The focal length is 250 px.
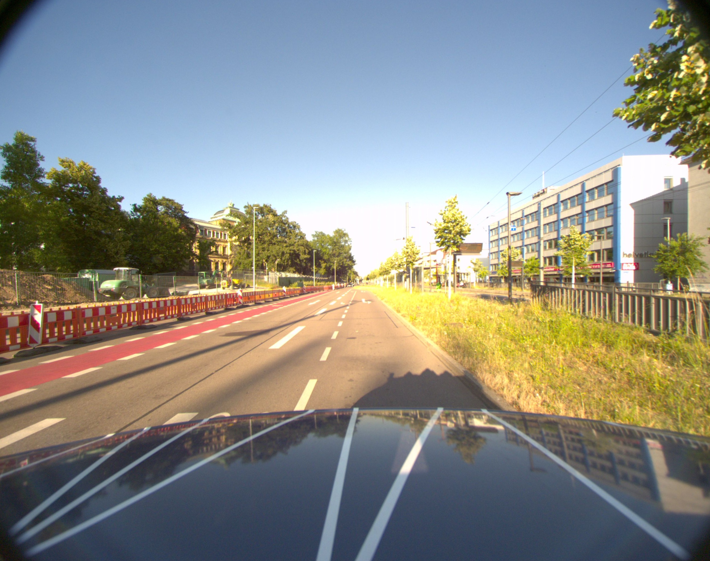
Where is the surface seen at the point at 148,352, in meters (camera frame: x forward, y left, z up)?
(6.68, 5.57, -1.84)

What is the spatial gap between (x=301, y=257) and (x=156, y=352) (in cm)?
6278

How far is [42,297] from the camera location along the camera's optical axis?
47.3 ft

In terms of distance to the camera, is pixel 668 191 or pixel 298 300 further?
pixel 668 191

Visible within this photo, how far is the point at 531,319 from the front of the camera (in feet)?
24.4

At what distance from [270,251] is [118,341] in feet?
188

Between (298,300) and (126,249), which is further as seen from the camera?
(126,249)

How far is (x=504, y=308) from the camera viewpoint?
9.54m

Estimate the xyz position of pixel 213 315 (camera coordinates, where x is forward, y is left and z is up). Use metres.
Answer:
(14.05, 8.04, -1.79)

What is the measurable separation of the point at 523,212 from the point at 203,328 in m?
67.0

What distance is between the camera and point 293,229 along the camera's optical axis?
73.7 m

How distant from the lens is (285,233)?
77.3m

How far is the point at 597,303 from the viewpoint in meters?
6.16

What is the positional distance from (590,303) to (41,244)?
46780 mm

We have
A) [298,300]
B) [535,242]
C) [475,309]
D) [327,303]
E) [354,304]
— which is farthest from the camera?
[535,242]

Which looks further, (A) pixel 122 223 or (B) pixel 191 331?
(A) pixel 122 223

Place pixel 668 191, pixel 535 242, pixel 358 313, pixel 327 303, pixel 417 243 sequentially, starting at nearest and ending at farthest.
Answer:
pixel 358 313
pixel 327 303
pixel 417 243
pixel 668 191
pixel 535 242

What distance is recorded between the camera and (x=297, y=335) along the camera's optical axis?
8.07 m

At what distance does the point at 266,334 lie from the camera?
332 inches

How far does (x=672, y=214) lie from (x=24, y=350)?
62.0 m

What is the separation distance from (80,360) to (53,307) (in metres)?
12.9

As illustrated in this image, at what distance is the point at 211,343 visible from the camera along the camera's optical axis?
7435 mm

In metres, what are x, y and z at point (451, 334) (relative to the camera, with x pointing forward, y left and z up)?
(6.79, -2.60, -1.38)
